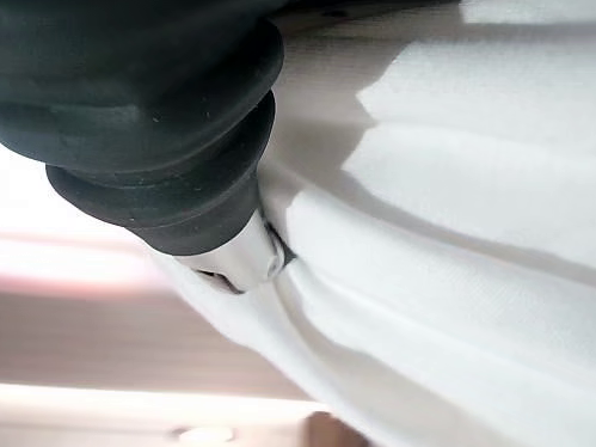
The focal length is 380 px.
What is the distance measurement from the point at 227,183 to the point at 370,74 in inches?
1.35

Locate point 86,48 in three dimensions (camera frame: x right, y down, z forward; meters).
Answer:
(-0.024, -0.020, 0.044)

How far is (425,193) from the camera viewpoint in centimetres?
8.0

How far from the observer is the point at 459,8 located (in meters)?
0.07

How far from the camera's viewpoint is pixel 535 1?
7.0 cm

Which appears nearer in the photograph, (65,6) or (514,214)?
(65,6)

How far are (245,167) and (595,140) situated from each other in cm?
6.2

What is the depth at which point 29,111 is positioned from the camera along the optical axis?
0.183 ft

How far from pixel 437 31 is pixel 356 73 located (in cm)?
1.5

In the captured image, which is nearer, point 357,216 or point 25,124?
point 25,124

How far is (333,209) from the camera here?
0.09 meters

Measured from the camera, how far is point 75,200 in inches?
2.64

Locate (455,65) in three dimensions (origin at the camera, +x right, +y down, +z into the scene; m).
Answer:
(0.027, -0.027, 0.068)

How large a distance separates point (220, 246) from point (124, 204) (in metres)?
0.03

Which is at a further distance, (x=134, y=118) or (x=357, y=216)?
(x=357, y=216)

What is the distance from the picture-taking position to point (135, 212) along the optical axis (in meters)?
0.07

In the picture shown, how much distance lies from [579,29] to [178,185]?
7.4 cm

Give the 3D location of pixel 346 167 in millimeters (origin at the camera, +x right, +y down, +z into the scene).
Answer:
(11, -13, 87)

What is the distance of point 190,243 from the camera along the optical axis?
0.08m

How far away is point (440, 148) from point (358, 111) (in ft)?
0.06

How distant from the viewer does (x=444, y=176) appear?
0.08m
